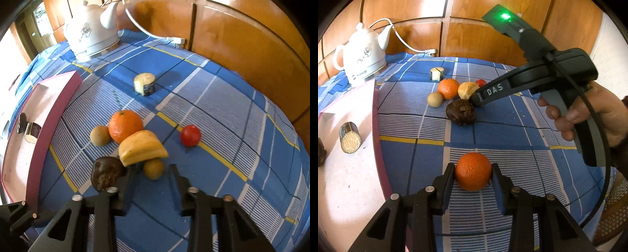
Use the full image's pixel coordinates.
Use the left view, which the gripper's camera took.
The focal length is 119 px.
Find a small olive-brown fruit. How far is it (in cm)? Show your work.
Location: (153, 168)
Endpoints: (144, 172), (164, 166)
Apparent size = sqrt((164 - 144)**2 + (172 - 166)**2) = 21 px
Real size ~ 2.2 cm
Distance = focal length * real size / apparent size = 119 * 2.2 / 21 = 12.5 cm
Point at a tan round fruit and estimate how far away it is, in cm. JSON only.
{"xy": [100, 135], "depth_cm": 13.2}
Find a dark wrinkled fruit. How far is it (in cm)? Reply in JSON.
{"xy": [107, 175], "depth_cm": 11.1}
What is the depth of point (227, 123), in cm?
15.6
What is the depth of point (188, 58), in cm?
22.6
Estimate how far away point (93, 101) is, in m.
0.176
